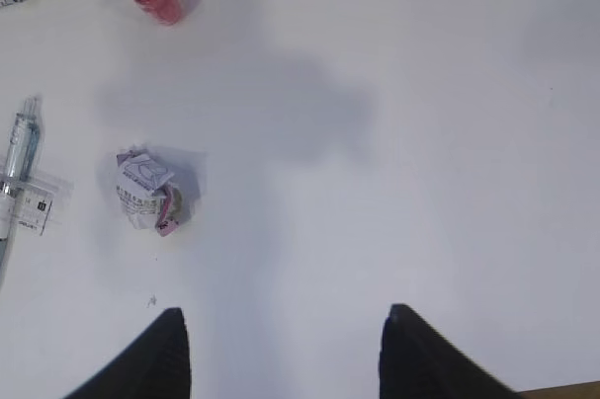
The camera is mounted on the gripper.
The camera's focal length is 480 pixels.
To be level with the pen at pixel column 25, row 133, the gripper must still advance 215 mm.
To be in line with the pen, the fingertips should slide 161 mm to the left.
